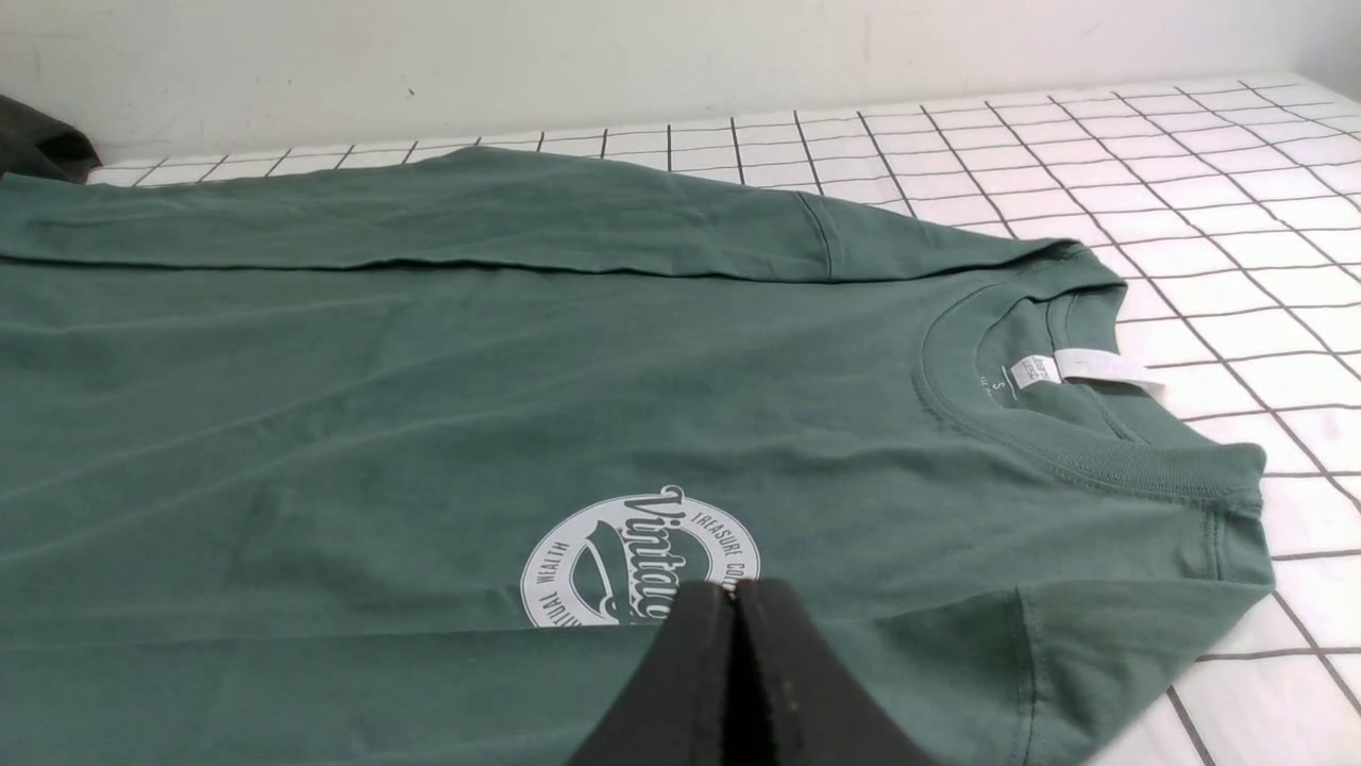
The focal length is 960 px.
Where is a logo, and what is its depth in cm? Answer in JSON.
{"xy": [640, 544], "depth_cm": 33.3}
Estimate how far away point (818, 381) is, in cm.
39.7
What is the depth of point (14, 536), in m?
0.36
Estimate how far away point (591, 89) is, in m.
0.75
